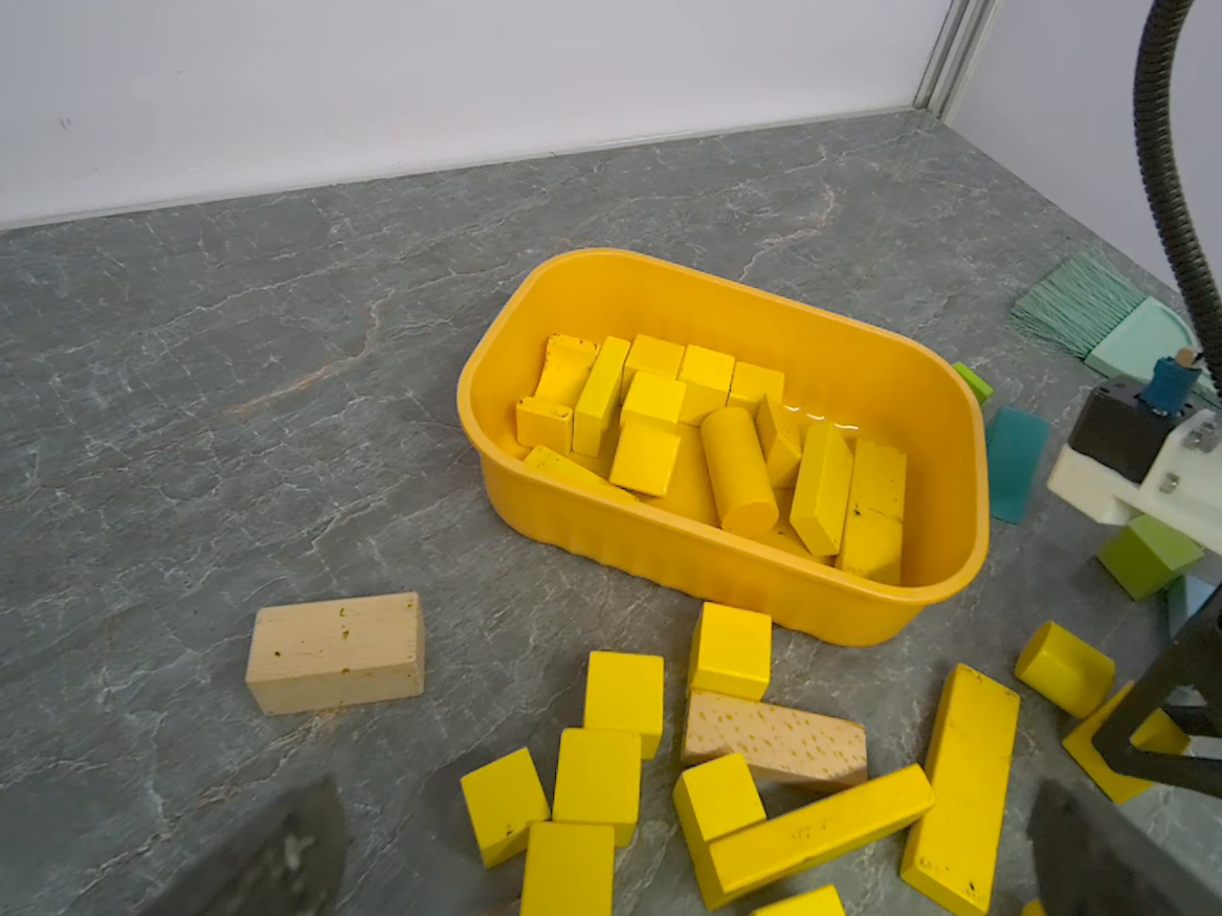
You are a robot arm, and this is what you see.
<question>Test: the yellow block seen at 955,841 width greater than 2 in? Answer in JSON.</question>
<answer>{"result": false}</answer>
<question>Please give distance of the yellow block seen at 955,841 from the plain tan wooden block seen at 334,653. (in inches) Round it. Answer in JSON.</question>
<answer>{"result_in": 10}</answer>
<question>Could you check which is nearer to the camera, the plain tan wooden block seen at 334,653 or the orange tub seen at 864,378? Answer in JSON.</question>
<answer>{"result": "plain tan wooden block"}</answer>
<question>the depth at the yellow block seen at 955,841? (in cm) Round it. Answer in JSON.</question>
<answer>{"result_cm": 27}</answer>
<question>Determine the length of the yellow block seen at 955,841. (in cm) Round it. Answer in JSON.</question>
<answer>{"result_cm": 9}</answer>
